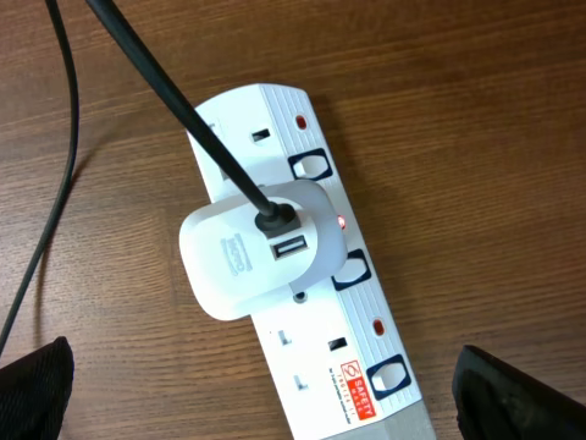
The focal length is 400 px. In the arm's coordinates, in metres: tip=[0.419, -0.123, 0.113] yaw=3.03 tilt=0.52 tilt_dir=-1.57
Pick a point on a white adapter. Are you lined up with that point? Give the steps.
White adapter: pixel (249, 269)
Spot straight below the gripper: (277, 308)
Error right in the picture ≈ -0.010 m
Error up in the picture ≈ 0.020 m
Picture right, in the arm's axes = (cos(yaw), sin(yaw)) = (cos(3.03), sin(3.03)) = (-0.994, 0.111)
Picture up, in the arm's axes = (-sin(yaw), cos(yaw)) = (-0.111, -0.994)
Move = error right × picture right + error up × picture up = -0.010 × (-0.994, 0.111) + 0.020 × (-0.111, -0.994) = (0.008, -0.021) m
Goal = tip + move = (0.419, -0.123) + (0.008, -0.021) = (0.427, -0.144) m
Distance to move = √(0.008² + (-0.021)²) = 0.022 m
Lined up (within 0.02 m)? 0.022 ≥ 0.02, so no
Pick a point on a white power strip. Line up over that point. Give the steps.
White power strip: pixel (344, 379)
Spot straight below the gripper: (277, 308)
Error right in the picture ≈ 0.032 m
Error up in the picture ≈ -0.033 m
Picture right, in the arm's axes = (cos(yaw), sin(yaw)) = (cos(3.03), sin(3.03)) = (-0.994, 0.111)
Picture up, in the arm's axes = (-sin(yaw), cos(yaw)) = (-0.111, -0.994)
Move = error right × picture right + error up × picture up = 0.032 × (-0.994, 0.111) + (-0.033) × (-0.111, -0.994) = (-0.028, 0.036) m
Goal = tip + move = (0.419, -0.123) + (-0.028, 0.036) = (0.391, -0.087) m
Distance to move = √((-0.028)² + 0.036²) = 0.046 m
Lined up to begin with (within 0.02 m)? 0.046 ≥ 0.02, so no
